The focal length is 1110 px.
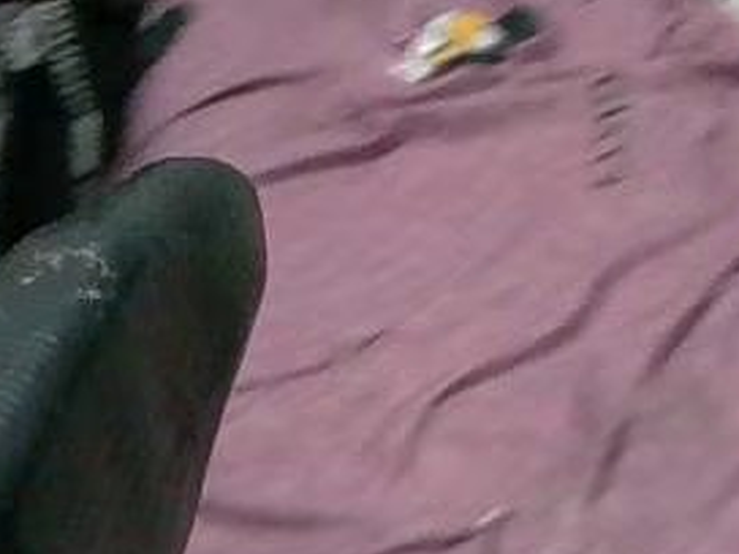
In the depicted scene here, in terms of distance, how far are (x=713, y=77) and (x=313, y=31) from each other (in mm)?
324

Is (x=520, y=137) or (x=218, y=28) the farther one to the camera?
(x=218, y=28)

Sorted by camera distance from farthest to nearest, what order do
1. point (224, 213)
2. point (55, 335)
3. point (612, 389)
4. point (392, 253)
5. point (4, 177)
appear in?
point (4, 177), point (392, 253), point (612, 389), point (224, 213), point (55, 335)

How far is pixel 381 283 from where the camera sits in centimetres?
64.3

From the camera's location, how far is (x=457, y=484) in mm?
517

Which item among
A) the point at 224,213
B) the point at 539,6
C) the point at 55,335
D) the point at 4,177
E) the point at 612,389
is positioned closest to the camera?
the point at 55,335

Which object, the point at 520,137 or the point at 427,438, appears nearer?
the point at 427,438

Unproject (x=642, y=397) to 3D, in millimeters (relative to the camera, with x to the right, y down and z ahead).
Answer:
(131, 59, 530)

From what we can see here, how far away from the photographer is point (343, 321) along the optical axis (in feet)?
2.04

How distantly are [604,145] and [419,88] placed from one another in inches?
5.92

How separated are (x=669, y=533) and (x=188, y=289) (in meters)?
0.39

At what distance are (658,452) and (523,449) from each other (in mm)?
68

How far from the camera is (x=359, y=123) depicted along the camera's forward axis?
76.6 centimetres

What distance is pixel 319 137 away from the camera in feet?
2.51

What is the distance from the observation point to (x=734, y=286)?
0.58 metres

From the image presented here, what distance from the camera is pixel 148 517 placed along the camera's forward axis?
8.2 centimetres

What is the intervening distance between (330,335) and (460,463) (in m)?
0.12

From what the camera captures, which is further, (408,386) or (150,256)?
(408,386)

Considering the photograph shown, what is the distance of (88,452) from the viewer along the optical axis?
0.233 ft

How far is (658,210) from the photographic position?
64.6 centimetres

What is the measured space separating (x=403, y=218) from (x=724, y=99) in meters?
0.23

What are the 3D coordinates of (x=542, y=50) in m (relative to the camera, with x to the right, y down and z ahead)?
(0.125, -0.166, 0.791)

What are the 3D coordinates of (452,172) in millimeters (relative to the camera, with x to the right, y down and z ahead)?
(54, -68, 716)
